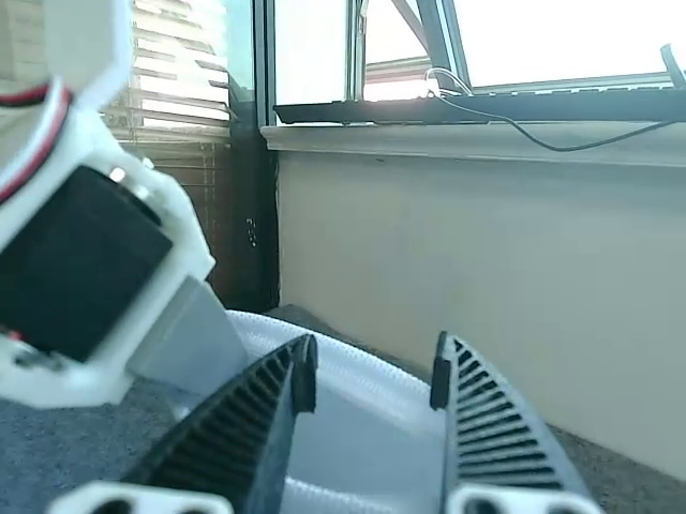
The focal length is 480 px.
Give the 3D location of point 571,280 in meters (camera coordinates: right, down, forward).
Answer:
(0.179, 0.019, 0.402)

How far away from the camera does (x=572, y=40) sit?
694 mm

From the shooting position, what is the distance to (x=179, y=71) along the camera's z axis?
2.007 ft

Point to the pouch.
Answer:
(354, 428)

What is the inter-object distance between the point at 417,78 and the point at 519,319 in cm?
57.1

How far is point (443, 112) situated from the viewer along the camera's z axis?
0.423m

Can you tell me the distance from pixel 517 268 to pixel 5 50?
558 millimetres

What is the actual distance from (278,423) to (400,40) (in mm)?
891

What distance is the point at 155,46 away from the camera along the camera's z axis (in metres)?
0.590

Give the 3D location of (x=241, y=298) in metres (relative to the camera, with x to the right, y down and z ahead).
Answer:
(-0.170, 0.060, 0.716)

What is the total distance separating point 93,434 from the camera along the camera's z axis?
0.408 meters

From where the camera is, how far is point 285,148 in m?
0.614

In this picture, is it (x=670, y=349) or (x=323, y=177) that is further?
(x=323, y=177)

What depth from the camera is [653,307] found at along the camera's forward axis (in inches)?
14.31

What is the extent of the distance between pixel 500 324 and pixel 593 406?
0.332 feet

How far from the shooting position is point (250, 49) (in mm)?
645

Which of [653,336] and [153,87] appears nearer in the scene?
[653,336]

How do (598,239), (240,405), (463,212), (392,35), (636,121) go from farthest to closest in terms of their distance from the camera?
(392,35) → (463,212) → (598,239) → (636,121) → (240,405)
